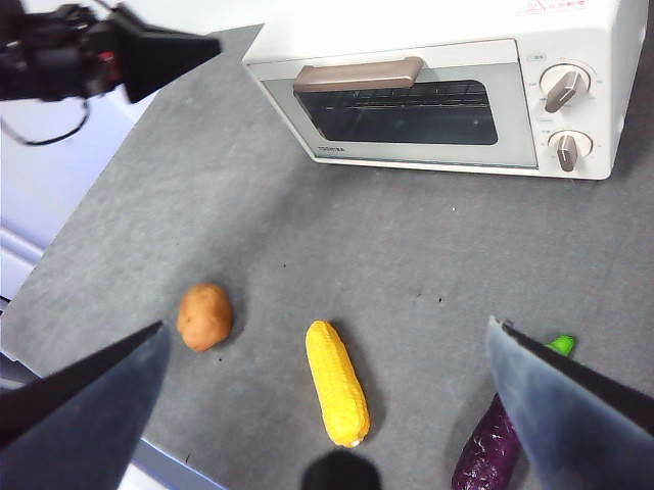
### Please estimate the fingertips' distance from the eggplant seen at 498,447. (Unit: cm) Answer in a sentence.
Measured at the fingertips, my distance to the eggplant seen at 498,447 is 29.6 cm.

